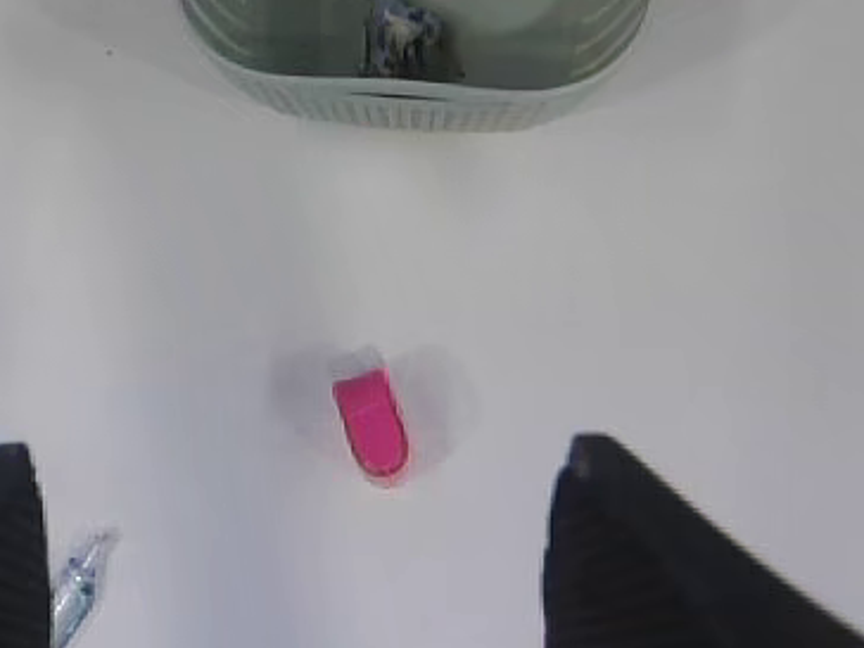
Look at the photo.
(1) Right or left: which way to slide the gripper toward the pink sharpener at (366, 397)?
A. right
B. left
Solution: A.
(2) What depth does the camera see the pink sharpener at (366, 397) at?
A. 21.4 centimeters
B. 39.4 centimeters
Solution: B.
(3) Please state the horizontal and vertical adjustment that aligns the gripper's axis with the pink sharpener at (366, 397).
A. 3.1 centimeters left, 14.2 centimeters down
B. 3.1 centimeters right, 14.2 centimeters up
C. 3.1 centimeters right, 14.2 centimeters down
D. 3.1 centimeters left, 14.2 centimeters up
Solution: C.
